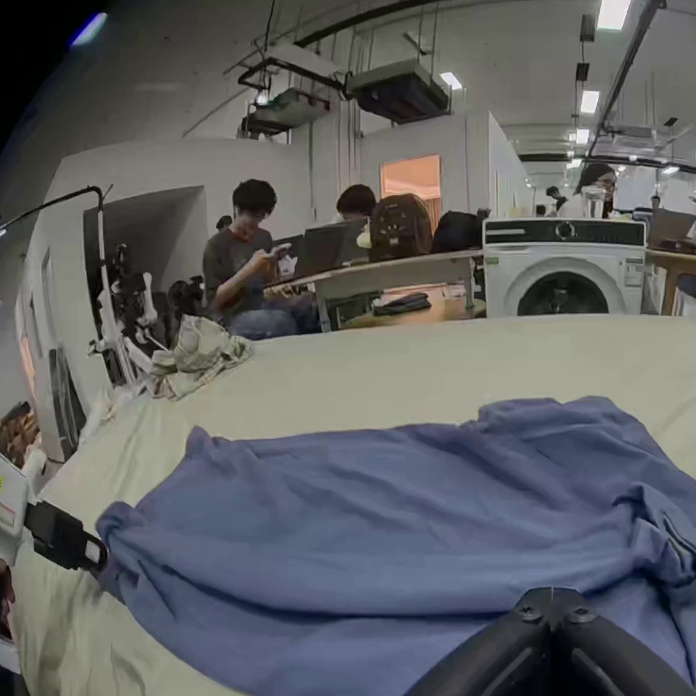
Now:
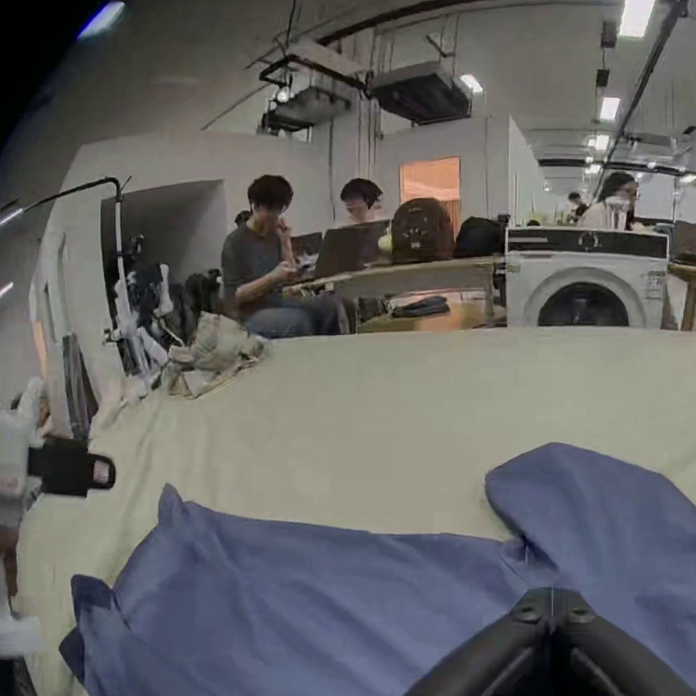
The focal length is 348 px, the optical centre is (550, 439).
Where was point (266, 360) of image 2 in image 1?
[247, 360]
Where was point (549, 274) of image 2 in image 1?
[526, 266]
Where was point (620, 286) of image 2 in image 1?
[598, 275]
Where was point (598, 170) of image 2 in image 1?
[579, 164]
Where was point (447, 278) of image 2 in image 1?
[425, 273]
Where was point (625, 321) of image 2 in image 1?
[605, 309]
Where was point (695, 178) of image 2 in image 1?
[677, 169]
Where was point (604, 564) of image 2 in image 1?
[574, 533]
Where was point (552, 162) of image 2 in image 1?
[532, 158]
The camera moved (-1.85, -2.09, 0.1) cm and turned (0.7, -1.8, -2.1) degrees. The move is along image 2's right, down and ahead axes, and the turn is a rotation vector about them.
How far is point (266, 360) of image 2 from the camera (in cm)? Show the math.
Same point in image 1: (247, 360)
Lens distortion: too large to triangulate
Estimated depth ≈ 72.5 cm
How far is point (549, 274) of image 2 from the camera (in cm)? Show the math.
Same point in image 1: (526, 266)
Lens distortion: too large to triangulate
Estimated depth ≈ 115.6 cm
